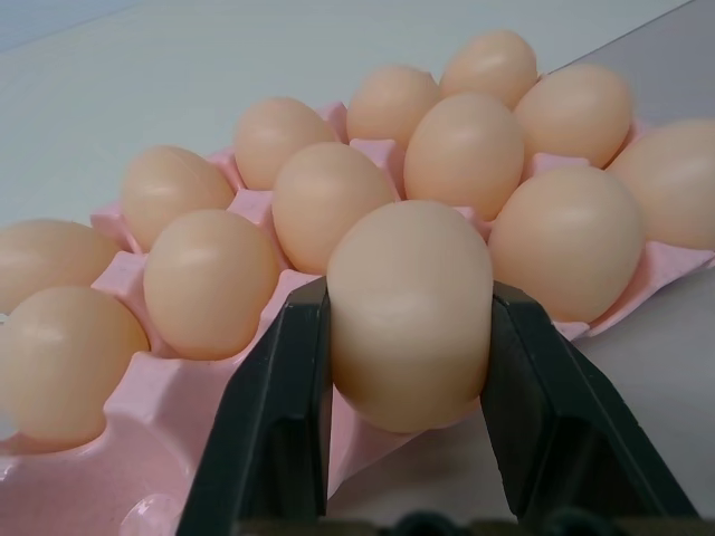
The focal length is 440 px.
how far away is the spot at (420,89) from the camera in this shot
(Unit: cm) No need to be exact. Tell me briefly. -> 17 centimeters.
How far does the spot at (491,75) lie from the point of view of this shot? (Unit: cm) No need to be exact. Tell me briefly. -> Approximately 18 centimeters.
From where this photo was taken, how far away is the spot at (454,174)? (Unit: cm) No need to be exact. Tell me briefly. -> I'd say 14 centimeters.
